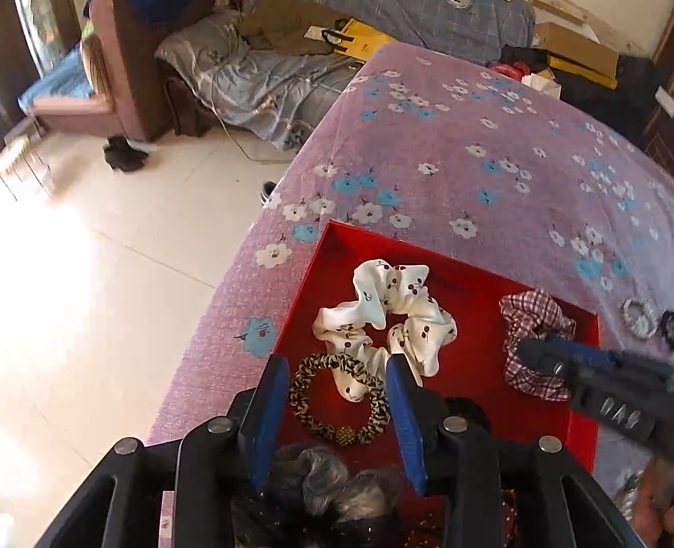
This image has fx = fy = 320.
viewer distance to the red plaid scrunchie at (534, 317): 7.7 inches
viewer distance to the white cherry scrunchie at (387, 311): 7.9 inches
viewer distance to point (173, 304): 40.7 inches
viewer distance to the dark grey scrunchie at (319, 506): 5.0 inches
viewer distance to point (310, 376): 7.3 inches
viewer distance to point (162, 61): 44.6 inches
